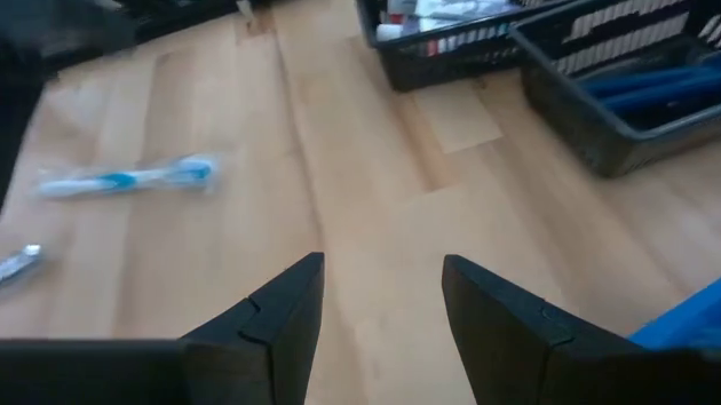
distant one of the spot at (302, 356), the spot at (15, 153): spot at (15, 153)
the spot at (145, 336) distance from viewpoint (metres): 0.213
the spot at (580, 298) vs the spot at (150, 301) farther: spot at (150, 301)
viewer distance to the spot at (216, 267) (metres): 0.232
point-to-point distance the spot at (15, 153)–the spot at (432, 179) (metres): 0.227
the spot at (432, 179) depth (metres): 0.241
